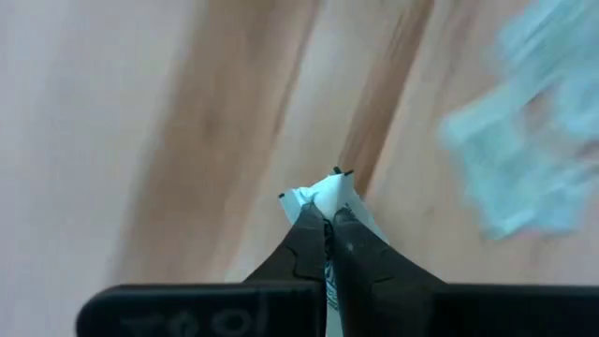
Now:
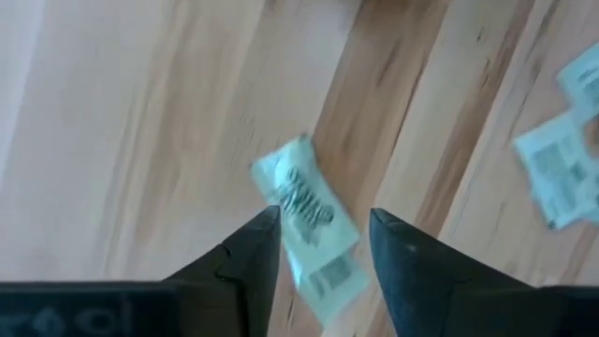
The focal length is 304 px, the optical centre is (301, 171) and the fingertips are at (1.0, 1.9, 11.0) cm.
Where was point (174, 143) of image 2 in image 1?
out of view
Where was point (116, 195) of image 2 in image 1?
out of view
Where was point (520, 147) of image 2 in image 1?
[452, 128]
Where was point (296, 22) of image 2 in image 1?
out of view
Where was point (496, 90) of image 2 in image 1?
[415, 50]
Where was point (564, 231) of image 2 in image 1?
[512, 239]
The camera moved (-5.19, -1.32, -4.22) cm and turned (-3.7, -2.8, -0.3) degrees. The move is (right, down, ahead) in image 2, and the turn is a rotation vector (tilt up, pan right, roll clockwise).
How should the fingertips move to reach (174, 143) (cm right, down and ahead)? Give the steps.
Same point in image 1: out of view, so can't triangulate
Depth by eye ≈ 14.8 cm
Right of the camera = (x - centre x) · depth / focal length = (174 - 301) · 14.8 / 304 = -6.2 cm
Down from the camera = (y - centre y) · depth / focal length = (143 - 171) · 14.8 / 304 = -1.4 cm
From the fingertips = (right, down, depth) - fingertips = (-6.2, -1.4, 14.8) - (1.0, 1.9, 11.0) = (-7.2, -3.3, 3.8) cm
Would closing now pinch that exact spot? no
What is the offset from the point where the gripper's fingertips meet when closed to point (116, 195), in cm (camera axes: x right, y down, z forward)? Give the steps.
Same point in image 1: out of view, so can't triangulate
Depth by eye ≈ 14.8 cm
Right of the camera = (x - centre x) · depth / focal length = (116 - 301) · 14.8 / 304 = -9.0 cm
Down from the camera = (y - centre y) · depth / focal length = (195 - 171) · 14.8 / 304 = 1.2 cm
From the fingertips = (right, down, depth) - fingertips = (-9.0, 1.2, 14.8) - (1.0, 1.9, 11.0) = (-10.0, -0.7, 3.8) cm
Would closing now pinch that exact spot? no
